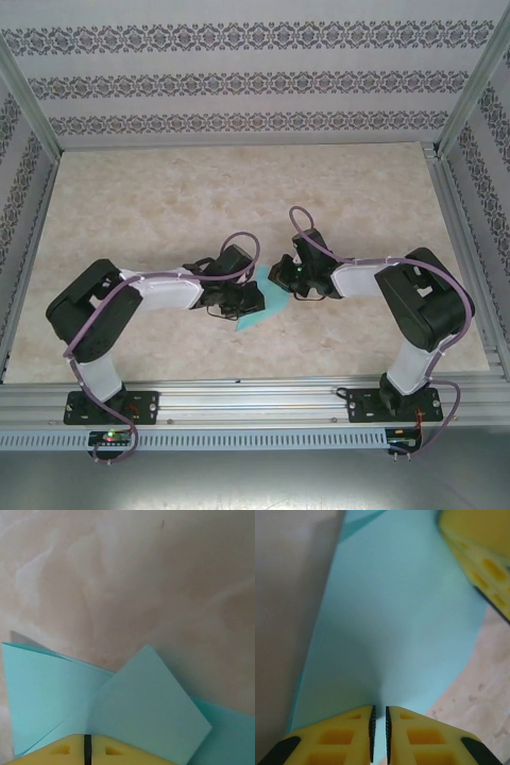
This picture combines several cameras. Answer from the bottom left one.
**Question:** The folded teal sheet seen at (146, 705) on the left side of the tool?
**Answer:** No

